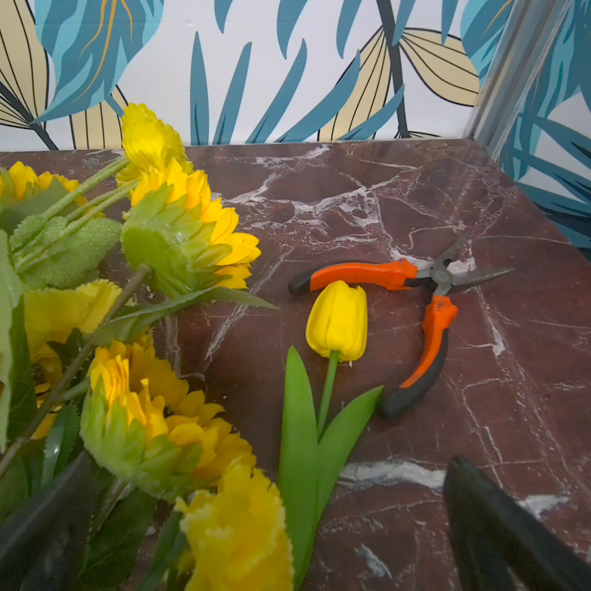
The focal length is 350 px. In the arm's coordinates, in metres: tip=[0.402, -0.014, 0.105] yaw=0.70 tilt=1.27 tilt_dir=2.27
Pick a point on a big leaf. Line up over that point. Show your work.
Big leaf: pixel (7, 345)
Going straight down, the gripper lands at: (265, 552)
Error right in the image ≈ -0.103 m
Error up in the image ≈ 0.046 m
Image right, in the arm's axes = (cos(yaw), sin(yaw)) = (cos(0.70), sin(0.70)) = (0.765, 0.644)
Image up, in the arm's axes = (-sin(yaw), cos(yaw)) = (-0.644, 0.765)
Move = error right × image right + error up × image up = -0.103 × (0.765, 0.644) + 0.046 × (-0.644, 0.765) = (-0.108, -0.031) m
Target = tip + move = (0.402, -0.014) + (-0.108, -0.031) = (0.294, -0.045) m
Distance to move = √((-0.108)² + (-0.031)²) = 0.112 m
Lined up to begin with (within 0.02 m)? 0.112 ≥ 0.02, so no
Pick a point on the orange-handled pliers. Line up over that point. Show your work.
Orange-handled pliers: pixel (398, 276)
Going straight down, the gripper lands at: (265, 552)
Error right in the image ≈ 0.092 m
Error up in the image ≈ 0.148 m
Image right, in the arm's axes = (cos(yaw), sin(yaw)) = (cos(0.70), sin(0.70)) = (0.765, 0.644)
Image up, in the arm's axes = (-sin(yaw), cos(yaw)) = (-0.644, 0.765)
Move = error right × image right + error up × image up = 0.092 × (0.765, 0.644) + 0.148 × (-0.644, 0.765) = (-0.025, 0.172) m
Target = tip + move = (0.402, -0.014) + (-0.025, 0.172) = (0.377, 0.158) m
Distance to move = √((-0.025)² + 0.172²) = 0.174 m
Lined up to begin with (within 0.02 m)? 0.174 ≥ 0.02, so no
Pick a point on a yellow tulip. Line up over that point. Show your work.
Yellow tulip: pixel (339, 319)
Going straight down, the gripper lands at: (265, 552)
Error right in the image ≈ 0.042 m
Error up in the image ≈ 0.099 m
Image right, in the arm's axes = (cos(yaw), sin(yaw)) = (cos(0.70), sin(0.70)) = (0.765, 0.644)
Image up, in the arm's axes = (-sin(yaw), cos(yaw)) = (-0.644, 0.765)
Move = error right × image right + error up × image up = 0.042 × (0.765, 0.644) + 0.099 × (-0.644, 0.765) = (-0.032, 0.103) m
Target = tip + move = (0.402, -0.014) + (-0.032, 0.103) = (0.370, 0.089) m
Distance to move = √((-0.032)² + 0.103²) = 0.108 m
Lined up to begin with (within 0.02 m)? 0.108 ≥ 0.02, so no
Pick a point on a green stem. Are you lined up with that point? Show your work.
Green stem: pixel (333, 358)
Going straight down, the gripper lands at: (265, 552)
Error right in the image ≈ 0.038 m
Error up in the image ≈ 0.083 m
Image right, in the arm's axes = (cos(yaw), sin(yaw)) = (cos(0.70), sin(0.70)) = (0.765, 0.644)
Image up, in the arm's axes = (-sin(yaw), cos(yaw)) = (-0.644, 0.765)
Move = error right × image right + error up × image up = 0.038 × (0.765, 0.644) + 0.083 × (-0.644, 0.765) = (-0.024, 0.088) m
Target = tip + move = (0.402, -0.014) + (-0.024, 0.088) = (0.378, 0.074) m
Distance to move = √((-0.024)² + 0.088²) = 0.091 m
Lined up (within 0.02 m)? 0.091 ≥ 0.02, so no
